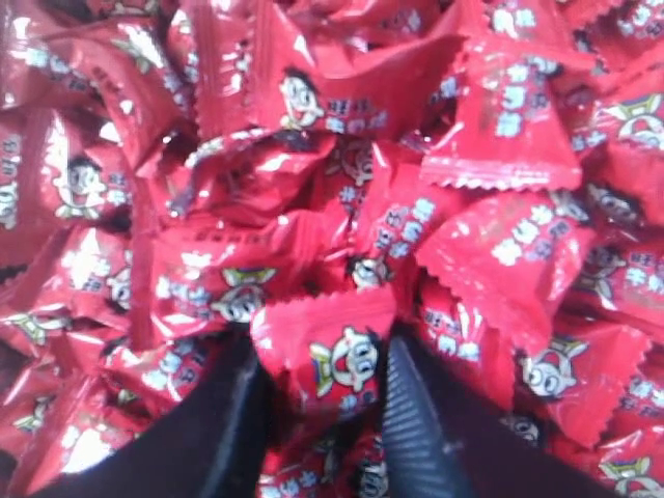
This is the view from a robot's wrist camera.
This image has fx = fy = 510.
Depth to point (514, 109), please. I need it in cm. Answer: Point (514, 109) has a depth from the camera of 10.0 centimeters.
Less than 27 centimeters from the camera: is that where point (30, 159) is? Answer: Yes.
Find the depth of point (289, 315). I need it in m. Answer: From where the picture was taken, point (289, 315) is about 0.099 meters away.
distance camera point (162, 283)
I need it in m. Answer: Looking through the camera, point (162, 283) is about 0.105 meters away.
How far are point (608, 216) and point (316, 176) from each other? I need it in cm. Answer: A string stretched from point (608, 216) to point (316, 176) would measure 6.5 centimeters.
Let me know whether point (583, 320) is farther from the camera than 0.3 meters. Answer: No.
